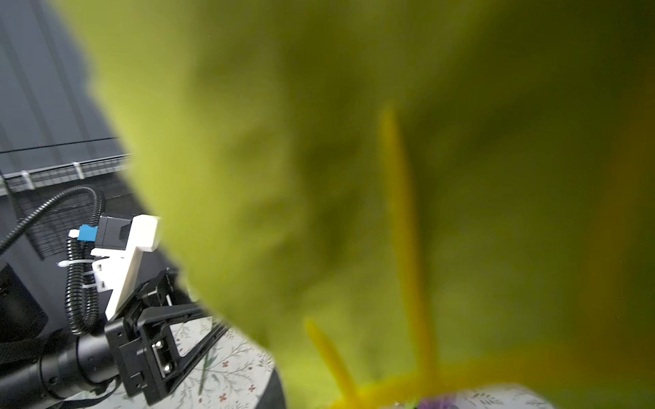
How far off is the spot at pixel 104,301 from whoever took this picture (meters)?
0.220 m

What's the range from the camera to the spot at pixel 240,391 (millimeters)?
452 mm

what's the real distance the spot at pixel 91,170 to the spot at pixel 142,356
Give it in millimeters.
533 mm

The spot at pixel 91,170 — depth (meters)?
0.519 m

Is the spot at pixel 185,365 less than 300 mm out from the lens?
yes

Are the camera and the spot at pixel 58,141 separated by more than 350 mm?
yes

